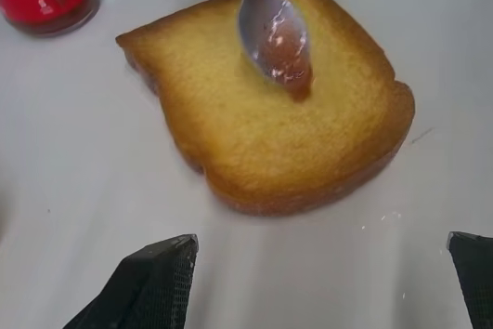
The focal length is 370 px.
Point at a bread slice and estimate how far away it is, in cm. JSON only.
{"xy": [275, 128], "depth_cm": 15.4}
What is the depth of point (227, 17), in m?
0.19
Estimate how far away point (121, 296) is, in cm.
6.5
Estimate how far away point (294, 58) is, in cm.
14.6
